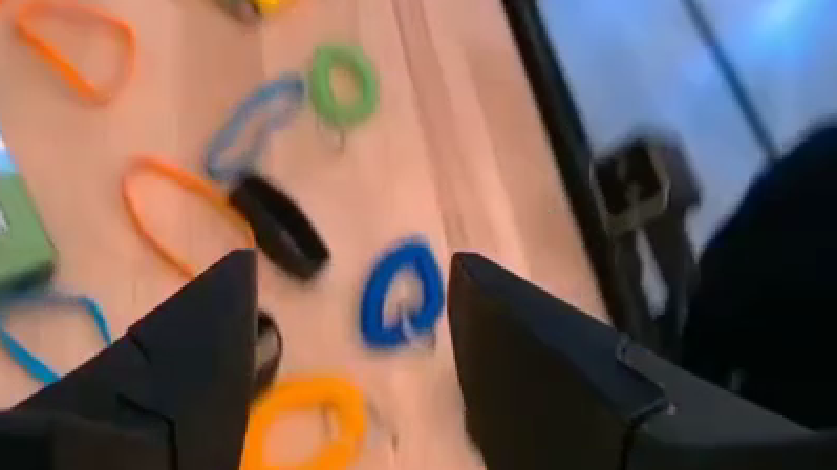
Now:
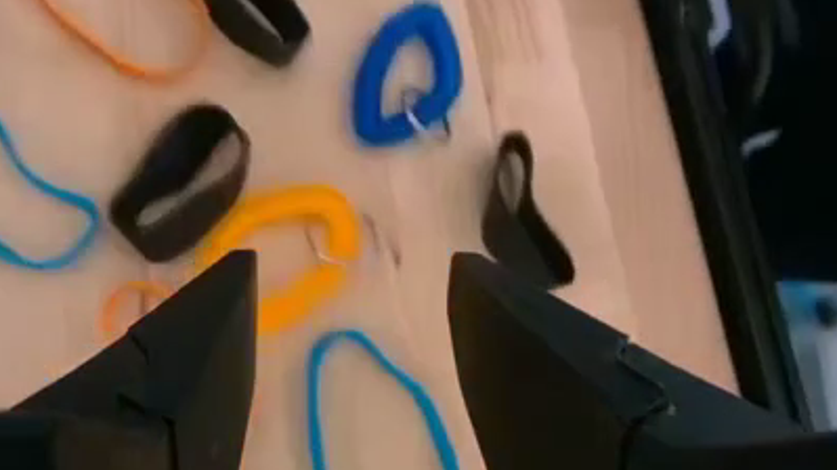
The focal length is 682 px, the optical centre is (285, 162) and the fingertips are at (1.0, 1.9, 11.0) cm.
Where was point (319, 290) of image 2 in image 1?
[332, 465]
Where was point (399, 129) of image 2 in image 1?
[397, 336]
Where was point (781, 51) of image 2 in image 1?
[691, 291]
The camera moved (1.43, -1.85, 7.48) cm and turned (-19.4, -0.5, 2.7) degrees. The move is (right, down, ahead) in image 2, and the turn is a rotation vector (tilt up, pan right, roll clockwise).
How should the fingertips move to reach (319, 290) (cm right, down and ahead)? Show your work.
In image 1: (332, 465)
Lens distortion: small
Corrected for the turn = (332, 465) rotated by (19.4, 0.5, -2.7) degrees = (342, 214)
Parallax in y = 214 − 290 = -76 px
Pixels from centre = 214 − 162 = 52 px
Depth = (focal length × move down − pixels from centre × move ahead) ÷ parallax = (682 × (-1.85) − 52 × 7.48) ÷ (-76) = (-1261.7 − 388.96) ÷ (-76) = -1650.66 ÷ (-76) = 21.7 cm
Right of the camera = (x − centre x) × depth ÷ focal length = (319 − 285) × 21.7 ÷ 682 = 1.1 cm
Down from the camera = (y − centre y) × depth ÷ focal length = (290 − 162) × 21.7 ÷ 682 = 4.1 cm
Offset = (right, down, depth) − fingertips = (1.1, 4.1, 21.7) − (1.0, 1.9, 11.0) = (0.1, 2.2, 10.7) cm
Is that point where the fingertips would close? no
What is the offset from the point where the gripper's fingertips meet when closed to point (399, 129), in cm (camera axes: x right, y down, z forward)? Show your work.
In image 1: (397, 336)
Lens distortion: small
Corrected for the turn = (397, 336) rotated by (19.4, 0.5, -2.7) degrees = (403, 96)
Parallax in y = 96 − 129 = -33 px
Pixels from centre = 96 − 162 = -66 px
Depth = (focal length × move down − pixels from centre × move ahead) ÷ parallax = (682 × (-1.85) − (-66) × 7.48) ÷ (-33) = (-1261.7 − (-493.68)) ÷ (-33) = -768.02 ÷ (-33) = 23.3 cm
Right of the camera = (x − centre x) × depth ÷ focal length = (399 − 285) × 23.3 ÷ 682 = 3.9 cm
Down from the camera = (y − centre y) × depth ÷ focal length = (129 − 162) × 23.3 ÷ 682 = -1.1 cm
Offset = (right, down, depth) − fingertips = (3.9, -1.1, 23.3) − (1.0, 1.9, 11.0) = (2.9, -3.0, 12.3) cm
Is that point where the fingertips would close? no
